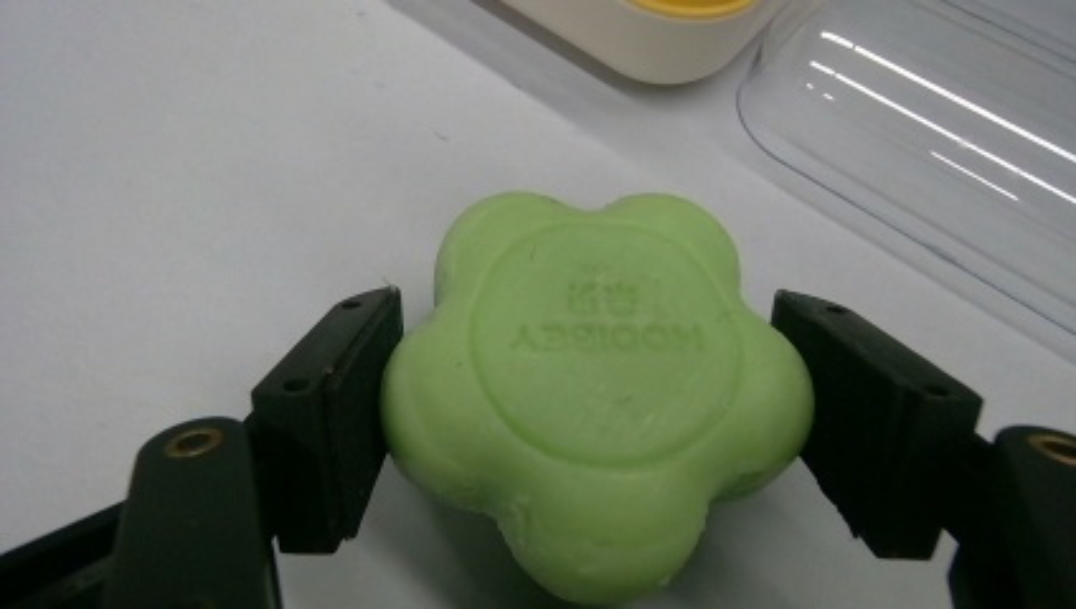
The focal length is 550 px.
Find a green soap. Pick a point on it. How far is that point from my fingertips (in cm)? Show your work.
Where the fingertips would meet: at (580, 336), depth ≈ 11.2 cm
Green soap: at (595, 402), depth ≈ 6.7 cm
Ahead = object depth - fingertip depth = 6.7 - 11.2 = -4.5 cm
Right of the fingertips ≈ -0.2 cm
Down from the fingertips ≈ 0.5 cm
Straight-line distance = √(ahead² + right² + down²) = √((-4.5)² + (-0.2)² + 0.5²) = 4.5 cm
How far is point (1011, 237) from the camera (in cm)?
13.6
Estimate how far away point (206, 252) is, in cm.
12.5
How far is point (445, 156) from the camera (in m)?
0.14
